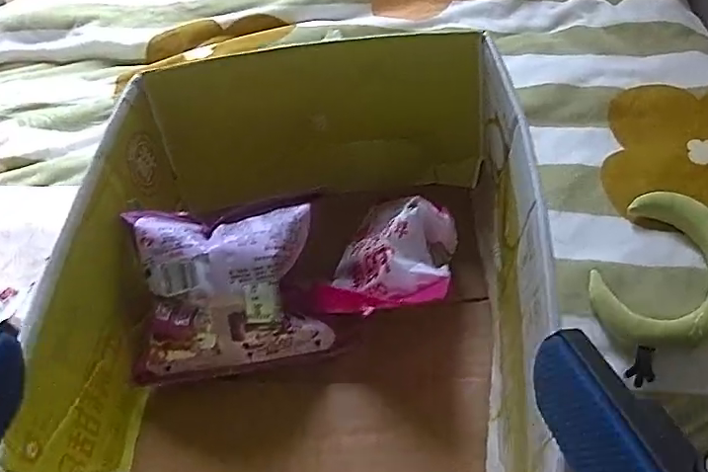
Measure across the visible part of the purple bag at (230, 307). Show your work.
True span ≈ 8.8 cm
Edge pixels: (224, 222), (236, 371)
Span in the image = √((236 − 224)² + (371 − 222)²) = 149 px
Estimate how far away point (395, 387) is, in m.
0.322
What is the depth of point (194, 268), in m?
0.324
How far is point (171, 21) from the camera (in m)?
0.974
